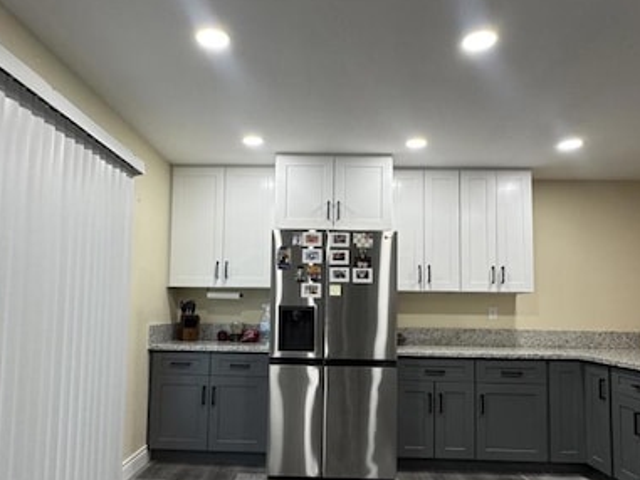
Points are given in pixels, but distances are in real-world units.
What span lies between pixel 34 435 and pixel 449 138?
3.13 metres

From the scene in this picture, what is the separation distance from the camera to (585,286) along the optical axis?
466 centimetres

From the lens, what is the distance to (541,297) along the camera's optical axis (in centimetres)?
463

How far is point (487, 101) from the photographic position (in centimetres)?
312

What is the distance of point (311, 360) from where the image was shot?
3686mm

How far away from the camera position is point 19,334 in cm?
212

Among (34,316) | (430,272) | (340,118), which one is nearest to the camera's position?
(34,316)

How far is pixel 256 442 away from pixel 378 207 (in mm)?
2084

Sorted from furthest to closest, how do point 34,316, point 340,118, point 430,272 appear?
point 430,272 → point 340,118 → point 34,316

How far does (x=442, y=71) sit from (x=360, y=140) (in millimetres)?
1154

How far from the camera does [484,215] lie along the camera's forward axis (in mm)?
4400

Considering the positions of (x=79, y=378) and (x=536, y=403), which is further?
(x=536, y=403)

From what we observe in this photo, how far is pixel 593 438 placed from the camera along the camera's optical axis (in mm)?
3696

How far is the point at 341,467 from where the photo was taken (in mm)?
3549

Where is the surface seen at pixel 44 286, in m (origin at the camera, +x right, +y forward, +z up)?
(-1.26, 2.31, -0.22)

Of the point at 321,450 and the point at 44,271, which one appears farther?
the point at 321,450

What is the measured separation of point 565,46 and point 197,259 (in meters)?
3.08

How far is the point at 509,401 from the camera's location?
3866mm

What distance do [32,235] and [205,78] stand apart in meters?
1.23

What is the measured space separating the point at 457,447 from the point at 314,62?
9.65ft

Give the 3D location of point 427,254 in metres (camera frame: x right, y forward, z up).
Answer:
(0.90, 4.34, -0.13)

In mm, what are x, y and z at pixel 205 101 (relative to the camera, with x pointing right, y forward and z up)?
(-688, 3146, 820)

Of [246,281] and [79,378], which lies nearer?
[79,378]
